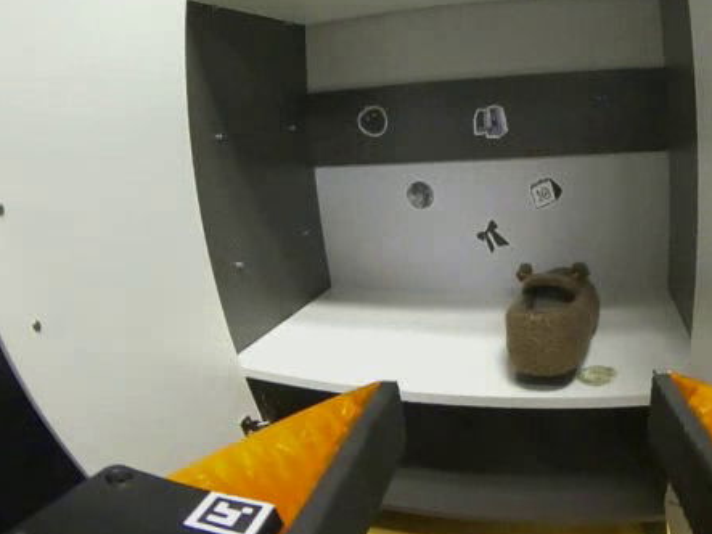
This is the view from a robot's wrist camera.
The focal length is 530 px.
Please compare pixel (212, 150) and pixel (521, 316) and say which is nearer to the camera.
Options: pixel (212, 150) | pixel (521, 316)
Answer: pixel (521, 316)
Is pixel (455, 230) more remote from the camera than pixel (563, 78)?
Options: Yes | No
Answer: Yes
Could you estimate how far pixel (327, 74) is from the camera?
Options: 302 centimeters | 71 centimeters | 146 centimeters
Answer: 71 centimeters
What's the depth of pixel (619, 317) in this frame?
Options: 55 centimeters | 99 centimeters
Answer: 55 centimeters
